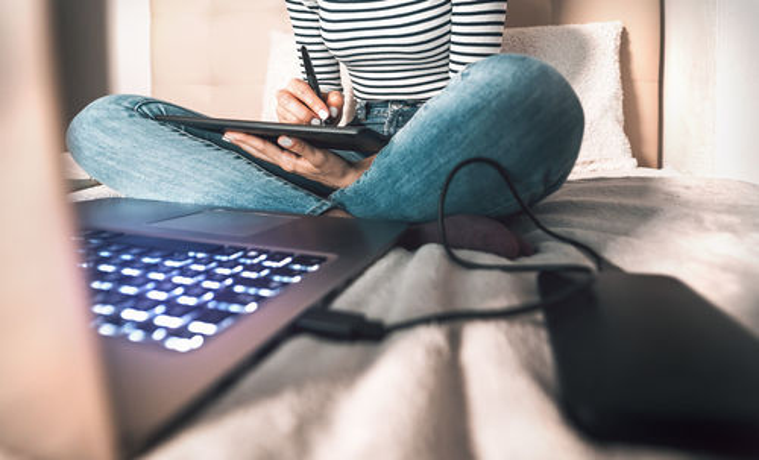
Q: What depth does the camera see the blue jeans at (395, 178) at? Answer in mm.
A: 738
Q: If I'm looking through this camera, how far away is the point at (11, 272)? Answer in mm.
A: 295
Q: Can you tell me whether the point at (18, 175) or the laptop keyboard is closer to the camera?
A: point at (18, 175)
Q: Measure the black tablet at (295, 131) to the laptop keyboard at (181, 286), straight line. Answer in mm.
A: 271
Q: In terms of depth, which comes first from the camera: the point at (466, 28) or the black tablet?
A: black tablet
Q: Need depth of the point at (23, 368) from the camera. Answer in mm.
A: 300
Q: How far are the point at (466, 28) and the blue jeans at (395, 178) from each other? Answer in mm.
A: 483
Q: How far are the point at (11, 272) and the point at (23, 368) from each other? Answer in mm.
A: 52
